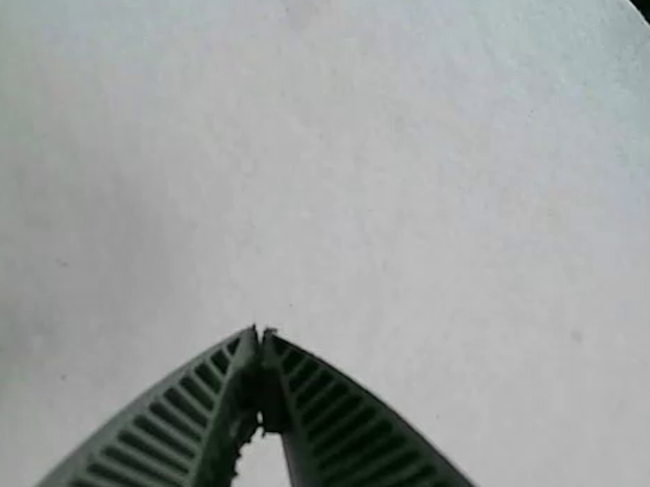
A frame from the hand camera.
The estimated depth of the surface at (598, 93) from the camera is 27.8 cm.
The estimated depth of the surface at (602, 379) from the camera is 22.6 cm.
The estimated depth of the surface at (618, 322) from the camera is 23.8 cm.
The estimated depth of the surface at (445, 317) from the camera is 20.9 cm.
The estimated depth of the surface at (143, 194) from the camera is 18.1 cm.
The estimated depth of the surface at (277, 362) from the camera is 11.6 cm.
